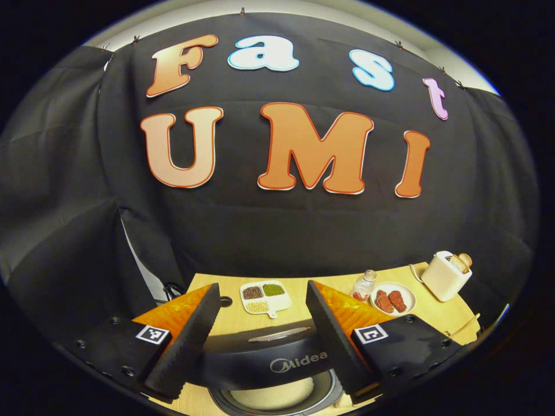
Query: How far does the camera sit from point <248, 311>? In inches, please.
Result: 19
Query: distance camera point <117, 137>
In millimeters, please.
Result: 486
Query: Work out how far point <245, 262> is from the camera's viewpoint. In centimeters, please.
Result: 73
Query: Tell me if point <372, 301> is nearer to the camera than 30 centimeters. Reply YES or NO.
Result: NO
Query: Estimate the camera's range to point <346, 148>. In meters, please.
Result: 0.54
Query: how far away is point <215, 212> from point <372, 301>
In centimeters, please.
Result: 68
